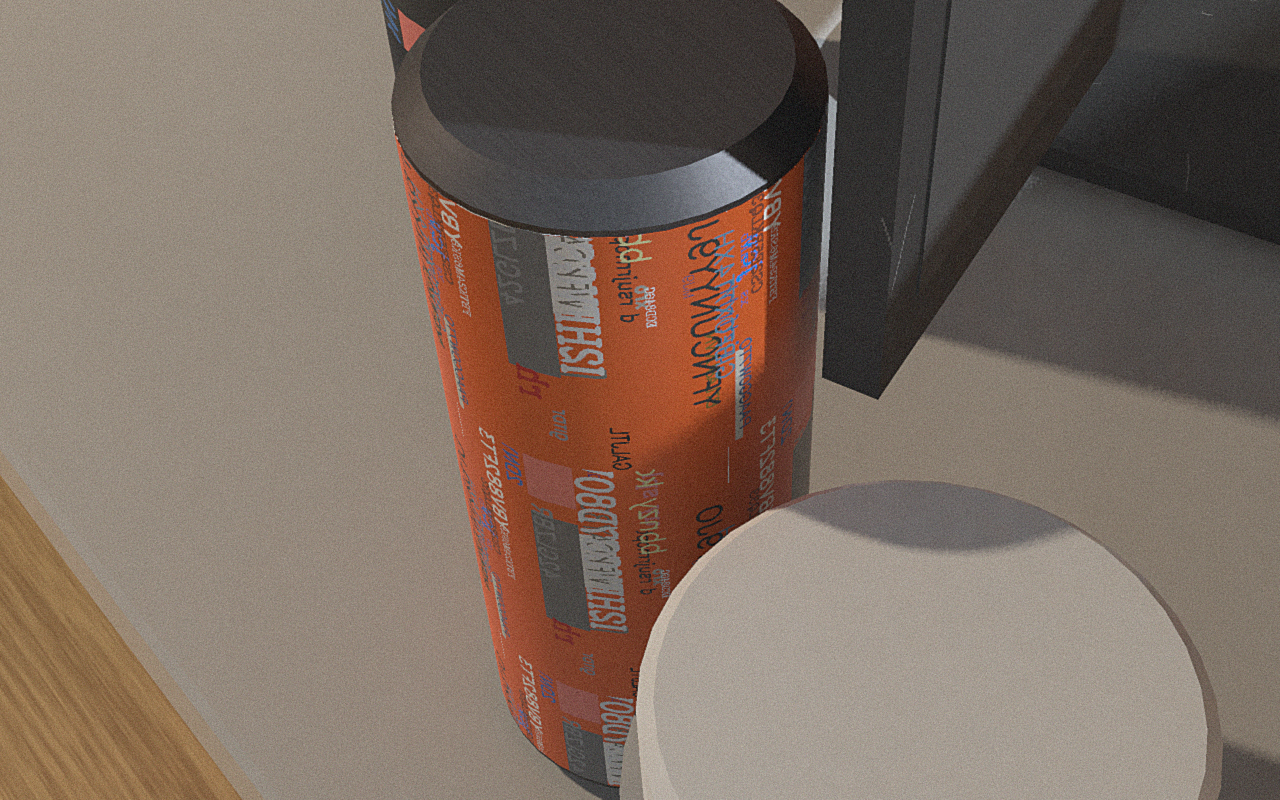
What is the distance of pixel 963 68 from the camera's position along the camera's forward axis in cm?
19.1

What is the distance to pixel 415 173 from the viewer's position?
0.20 metres

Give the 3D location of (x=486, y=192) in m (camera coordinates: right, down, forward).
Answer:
(-0.017, -0.023, 0.190)

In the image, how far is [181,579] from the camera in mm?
319

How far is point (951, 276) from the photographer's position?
223 millimetres

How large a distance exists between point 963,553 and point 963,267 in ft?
0.16

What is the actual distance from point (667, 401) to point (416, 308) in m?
0.17

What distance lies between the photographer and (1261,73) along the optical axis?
390 mm

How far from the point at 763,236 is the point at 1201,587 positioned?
0.15 meters

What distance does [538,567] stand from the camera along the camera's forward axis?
24.0 cm

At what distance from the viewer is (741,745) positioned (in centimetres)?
18.0

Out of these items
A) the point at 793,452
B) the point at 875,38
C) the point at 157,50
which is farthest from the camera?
the point at 157,50

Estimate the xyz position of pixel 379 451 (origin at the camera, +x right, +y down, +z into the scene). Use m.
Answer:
(-0.052, 0.010, 0.338)

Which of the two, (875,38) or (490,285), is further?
(490,285)

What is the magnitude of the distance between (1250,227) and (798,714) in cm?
22.7

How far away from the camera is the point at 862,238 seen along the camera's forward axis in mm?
196

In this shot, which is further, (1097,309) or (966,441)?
(1097,309)
